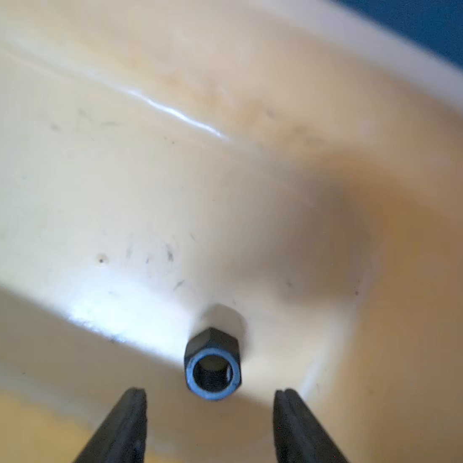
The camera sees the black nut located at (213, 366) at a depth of 12.9 centimeters.
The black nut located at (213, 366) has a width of 2.4 centimeters.
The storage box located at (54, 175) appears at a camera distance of 12.2 centimeters.
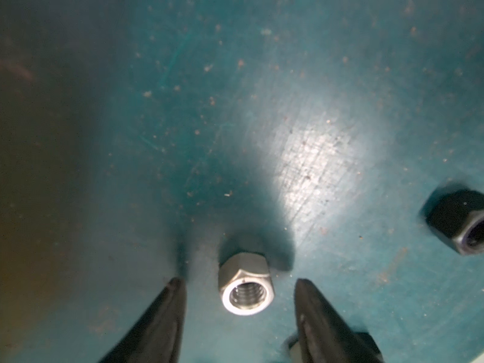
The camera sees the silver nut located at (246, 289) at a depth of 9.4 centimeters.
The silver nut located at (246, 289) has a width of 2.3 centimeters.
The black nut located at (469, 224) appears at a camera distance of 8.3 centimeters.
